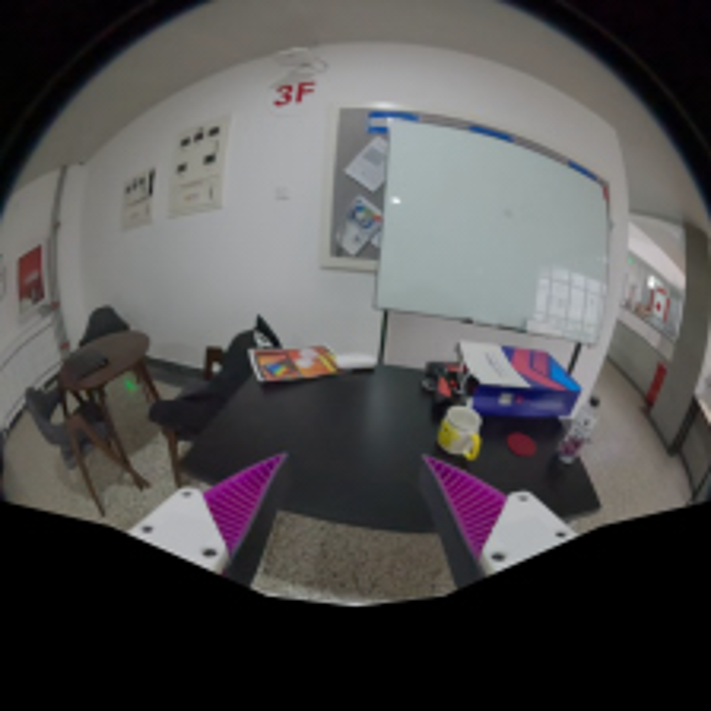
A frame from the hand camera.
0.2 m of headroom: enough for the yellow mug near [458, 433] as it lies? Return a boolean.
true
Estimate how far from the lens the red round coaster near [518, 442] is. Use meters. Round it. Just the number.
0.61
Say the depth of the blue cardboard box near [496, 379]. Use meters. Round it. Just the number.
0.73
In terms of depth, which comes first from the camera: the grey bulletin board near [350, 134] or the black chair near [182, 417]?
black chair
